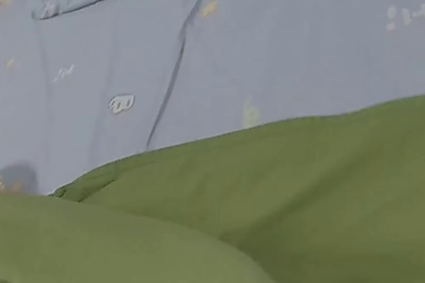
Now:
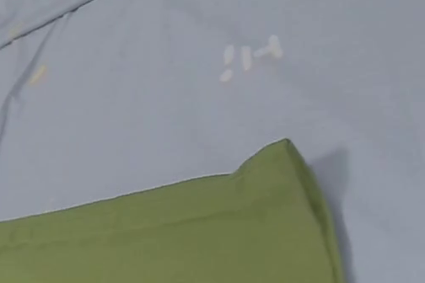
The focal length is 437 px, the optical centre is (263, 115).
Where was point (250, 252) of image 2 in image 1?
[419, 131]
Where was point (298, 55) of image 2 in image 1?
out of view
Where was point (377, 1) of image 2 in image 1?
out of view
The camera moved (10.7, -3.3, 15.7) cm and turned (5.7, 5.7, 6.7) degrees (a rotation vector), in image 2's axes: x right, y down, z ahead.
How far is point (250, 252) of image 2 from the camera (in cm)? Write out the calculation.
Same point in image 1: (419, 131)
Lens distortion: too large to triangulate
Depth ≈ 21.7 cm
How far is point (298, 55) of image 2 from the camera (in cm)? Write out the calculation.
Same point in image 1: out of view, so can't triangulate
Depth ≈ 29.2 cm
